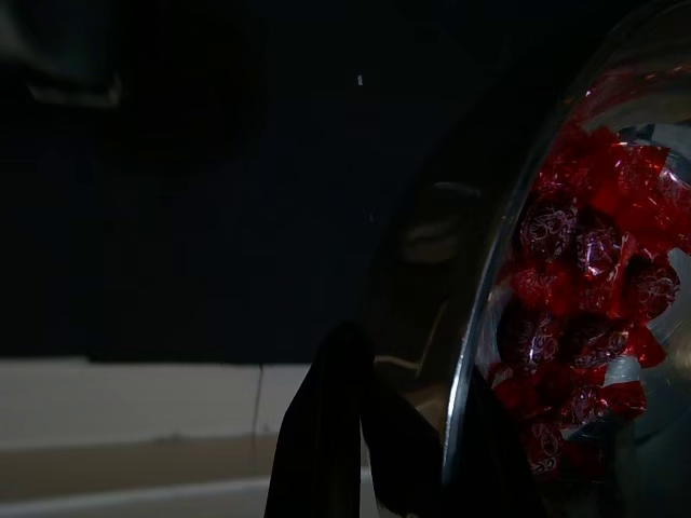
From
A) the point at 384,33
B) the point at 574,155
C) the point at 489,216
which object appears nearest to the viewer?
the point at 489,216

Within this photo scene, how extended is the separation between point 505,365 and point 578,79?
0.321ft

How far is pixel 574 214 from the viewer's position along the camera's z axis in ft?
0.426

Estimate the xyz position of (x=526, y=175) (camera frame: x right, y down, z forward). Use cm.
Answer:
(2.6, -1.1, 6.2)

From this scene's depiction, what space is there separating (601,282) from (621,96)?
55 millimetres

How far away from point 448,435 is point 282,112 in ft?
0.721

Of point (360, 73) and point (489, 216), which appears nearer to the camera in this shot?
point (489, 216)

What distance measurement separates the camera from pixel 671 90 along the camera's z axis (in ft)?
0.417

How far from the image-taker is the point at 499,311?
13.7cm

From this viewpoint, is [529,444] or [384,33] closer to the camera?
[529,444]

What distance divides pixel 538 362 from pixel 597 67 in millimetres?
100

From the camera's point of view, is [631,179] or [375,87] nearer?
[631,179]

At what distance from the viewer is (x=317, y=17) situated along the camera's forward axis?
0.789 ft

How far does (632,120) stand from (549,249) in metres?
0.049

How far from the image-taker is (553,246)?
5.10 inches

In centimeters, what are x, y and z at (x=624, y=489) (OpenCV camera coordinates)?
(10.3, 8.7, 16.1)

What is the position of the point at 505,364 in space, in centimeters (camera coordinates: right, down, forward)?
(5.0, 3.5, 13.8)

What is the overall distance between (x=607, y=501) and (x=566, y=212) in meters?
0.110

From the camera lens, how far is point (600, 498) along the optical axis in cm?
15.8

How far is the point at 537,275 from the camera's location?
13.3 centimetres

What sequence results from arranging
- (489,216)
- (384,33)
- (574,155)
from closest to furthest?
(489,216) < (574,155) < (384,33)

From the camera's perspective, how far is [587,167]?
0.438 ft

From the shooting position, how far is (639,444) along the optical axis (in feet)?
0.540
